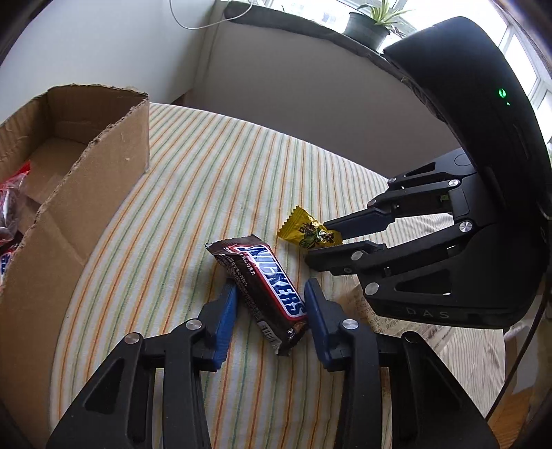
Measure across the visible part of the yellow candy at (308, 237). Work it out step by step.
True size ≈ 2.3 cm
Endpoints: (302, 248), (319, 222)
Size in the image = √((319 - 302)² + (248 - 222)²) = 31 px
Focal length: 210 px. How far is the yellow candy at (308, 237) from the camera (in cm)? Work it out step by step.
Distance = focal length × true size / size in the image = 210 × 2.3 / 31 = 15.6 cm
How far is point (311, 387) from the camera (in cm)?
9.8
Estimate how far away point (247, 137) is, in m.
0.212
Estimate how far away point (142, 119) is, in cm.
10.4
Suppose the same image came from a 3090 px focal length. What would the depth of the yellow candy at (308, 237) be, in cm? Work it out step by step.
Distance = focal length × true size / size in the image = 3090 × 2.3 / 31 = 229.3 cm
